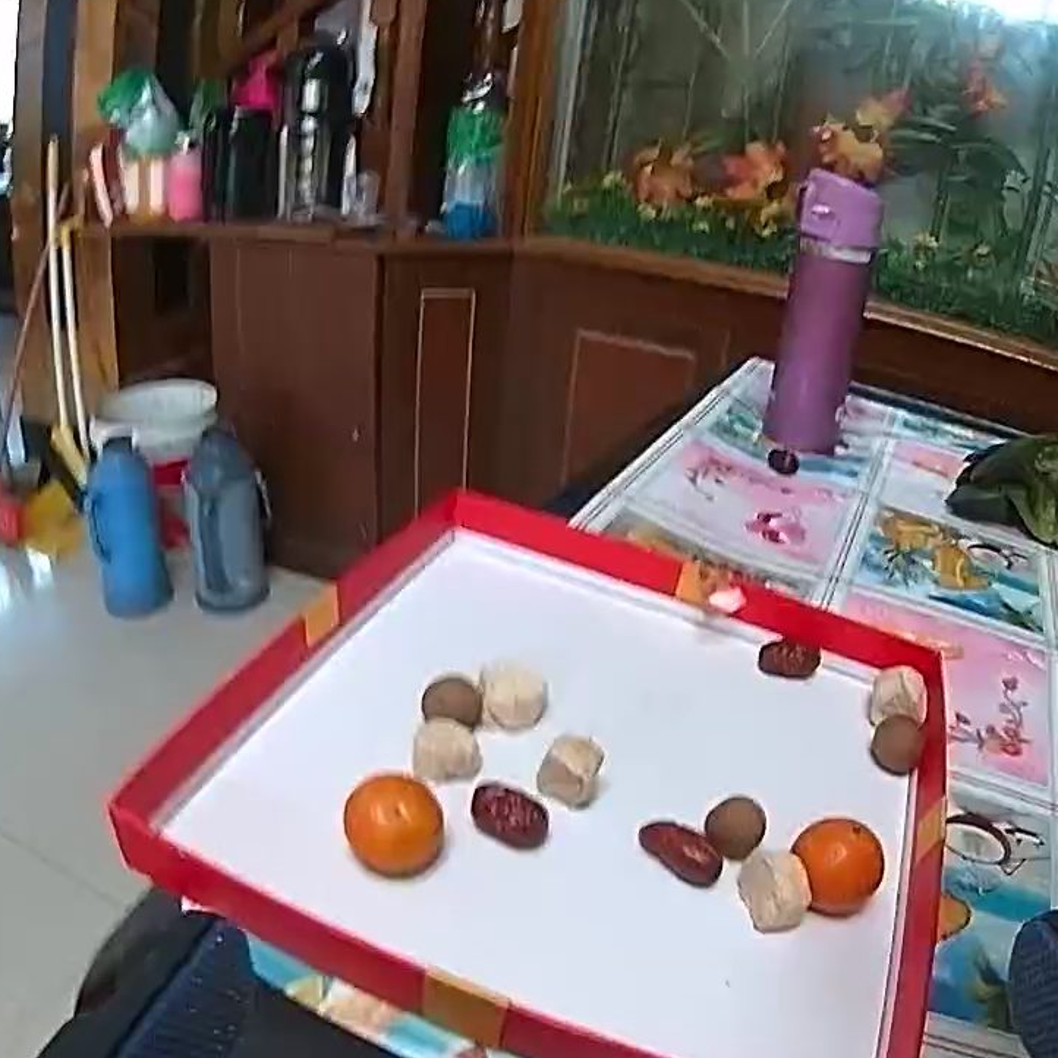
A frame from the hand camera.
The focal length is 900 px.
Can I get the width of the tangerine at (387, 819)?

0.032 m

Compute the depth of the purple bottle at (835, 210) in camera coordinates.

0.589 m

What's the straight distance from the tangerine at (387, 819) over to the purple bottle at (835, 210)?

0.544 m

